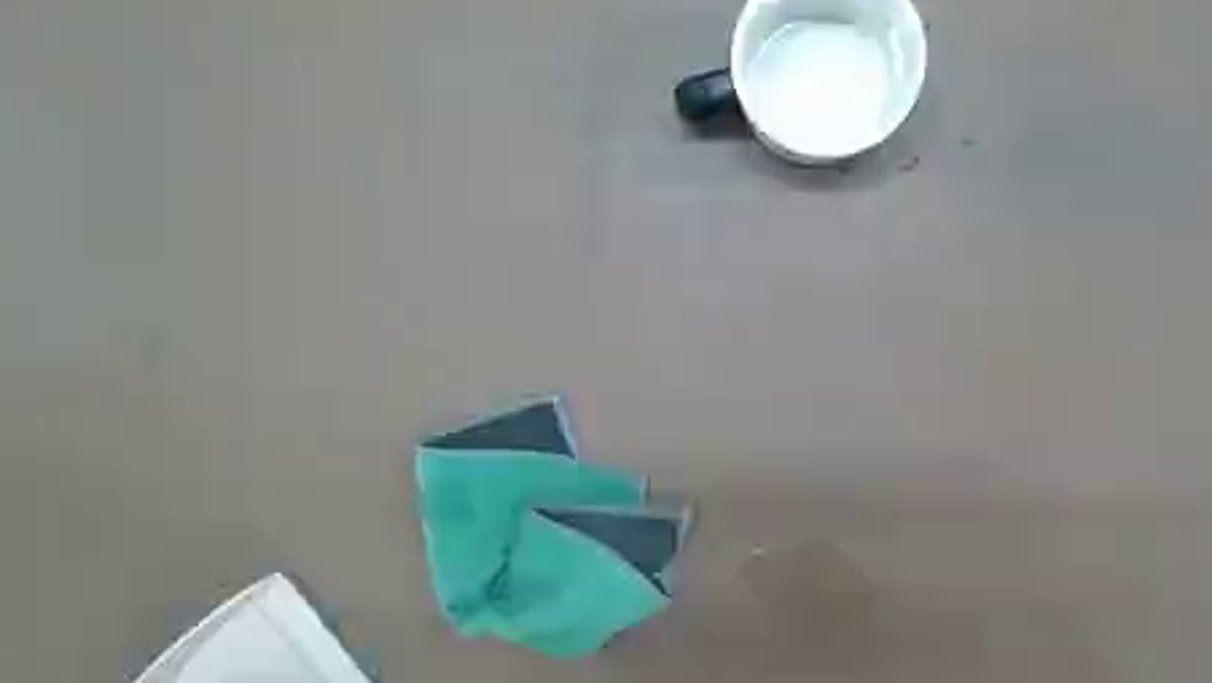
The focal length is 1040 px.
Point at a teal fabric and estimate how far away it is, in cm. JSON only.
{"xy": [520, 579], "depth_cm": 62.1}
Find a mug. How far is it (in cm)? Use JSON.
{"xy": [829, 44], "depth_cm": 57.8}
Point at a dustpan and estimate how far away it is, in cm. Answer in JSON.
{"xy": [262, 673], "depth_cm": 64.5}
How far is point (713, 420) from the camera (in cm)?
62.3
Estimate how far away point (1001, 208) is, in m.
0.602
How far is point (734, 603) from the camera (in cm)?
64.2
